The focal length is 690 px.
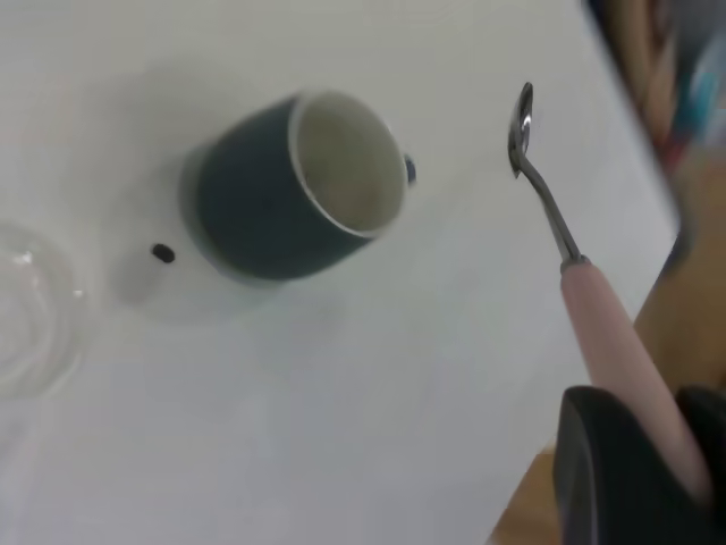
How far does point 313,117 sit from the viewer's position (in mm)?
374

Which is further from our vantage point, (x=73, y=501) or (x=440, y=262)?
(x=440, y=262)

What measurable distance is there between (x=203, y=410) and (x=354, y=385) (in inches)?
4.31

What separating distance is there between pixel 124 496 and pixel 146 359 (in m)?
0.07

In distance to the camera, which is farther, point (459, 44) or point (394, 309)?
point (459, 44)

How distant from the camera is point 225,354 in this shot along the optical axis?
1.247 feet

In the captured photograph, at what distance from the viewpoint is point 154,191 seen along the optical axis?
0.38 meters

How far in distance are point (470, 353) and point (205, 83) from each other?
0.891 feet

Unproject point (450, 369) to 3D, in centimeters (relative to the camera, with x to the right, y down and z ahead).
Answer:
(5.9, 6.6, 51.1)

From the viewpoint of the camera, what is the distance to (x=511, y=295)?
58.9 centimetres

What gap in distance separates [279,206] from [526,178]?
36.6 centimetres

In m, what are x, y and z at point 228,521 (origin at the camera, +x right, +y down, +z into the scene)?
(-0.073, 0.123, 0.358)

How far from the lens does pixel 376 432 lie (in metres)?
0.45

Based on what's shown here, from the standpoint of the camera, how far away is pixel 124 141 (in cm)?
37.1

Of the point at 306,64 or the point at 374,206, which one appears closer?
the point at 374,206

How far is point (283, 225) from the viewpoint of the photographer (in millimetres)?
354

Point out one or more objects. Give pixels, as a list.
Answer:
- pink spoon (601, 329)

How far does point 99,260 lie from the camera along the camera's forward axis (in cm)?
34.5
